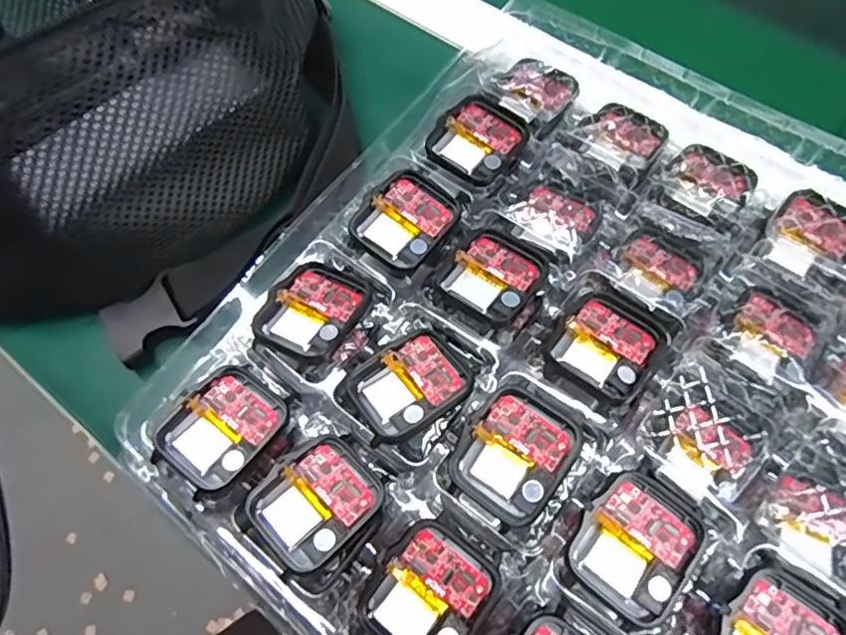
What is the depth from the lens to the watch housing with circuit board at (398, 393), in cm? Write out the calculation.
Edge pixels: (364, 423), (457, 355)
Physical span across the view ≈ 4.4 cm
Apparent span = √((457 − 364)² + (423 − 355)²) = 115 px
Focal length ≈ 580 px
Distance = focal length × physical span / apparent span = 580 × 4.4 / 115 = 22.2 cm
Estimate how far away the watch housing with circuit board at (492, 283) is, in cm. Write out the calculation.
Edge pixels: (456, 254), (529, 299)
Physical span across the view ≈ 3.6 cm
Apparent span = √((529 − 456)² + (299 − 254)²) = 86 px
Distance = focal length × physical span / apparent span = 580 × 3.6 / 86 = 24.3 cm
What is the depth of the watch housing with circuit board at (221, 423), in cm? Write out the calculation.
Edge pixels: (261, 383), (180, 474)
Physical span across the view ≈ 4.6 cm
Apparent span = √((261 − 180)² + (474 − 383)²) = 122 px
Distance = focal length × physical span / apparent span = 580 × 4.6 / 122 = 21.9 cm
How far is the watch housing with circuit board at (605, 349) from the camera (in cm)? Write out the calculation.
Edge pixels: (558, 320), (648, 377)
Physical span across the view ≈ 4.2 cm
Apparent span = √((648 − 558)² + (377 − 320)²) = 107 px
Distance = focal length × physical span / apparent span = 580 × 4.2 / 107 = 22.8 cm
